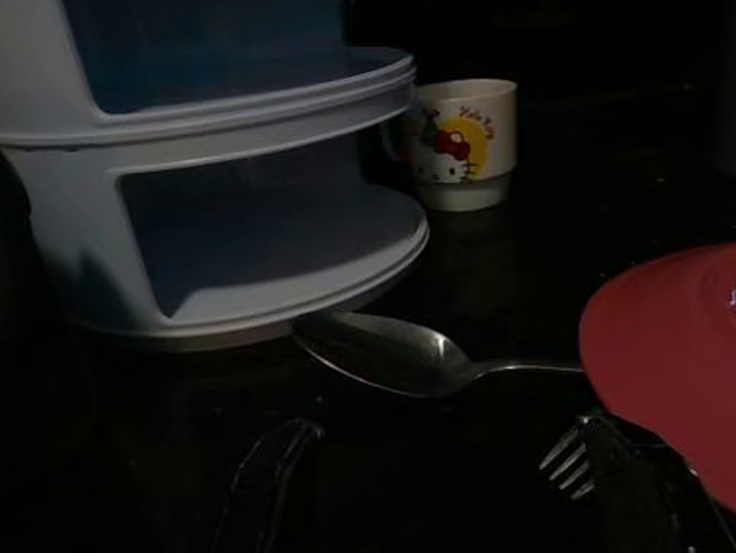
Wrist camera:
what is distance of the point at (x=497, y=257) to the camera The depth of the point at (x=497, y=257) is 39.2 cm.
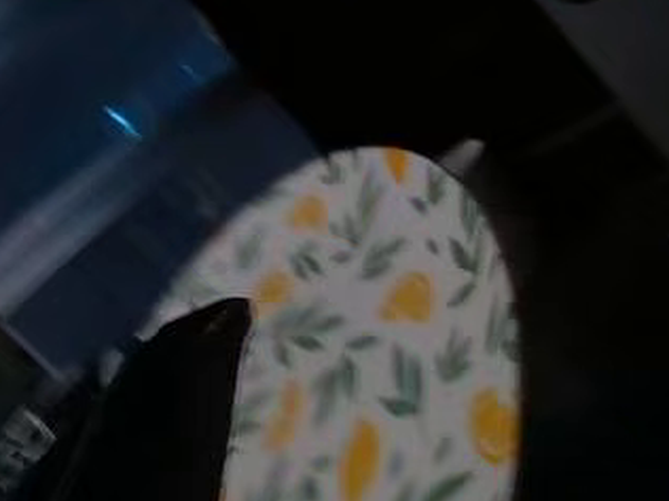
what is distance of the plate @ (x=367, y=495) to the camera The depth of the plate @ (x=367, y=495) is 22.8 cm.
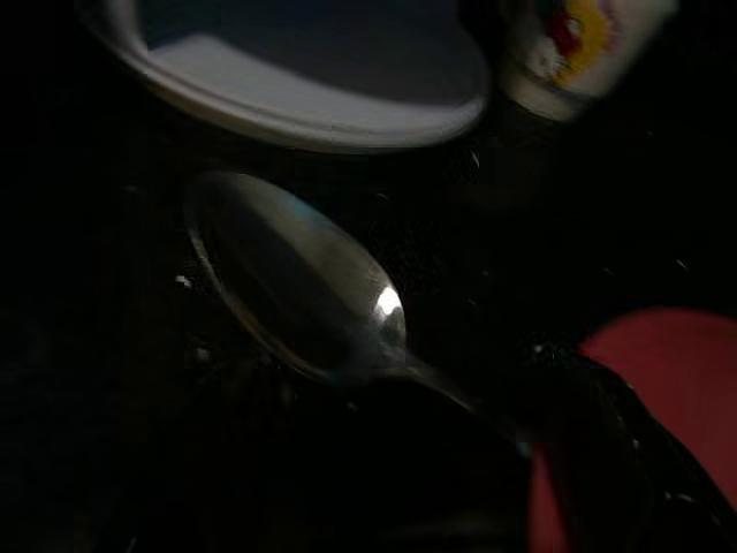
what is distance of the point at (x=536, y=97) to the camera The depth of the point at (x=536, y=97) is 30.6 cm.
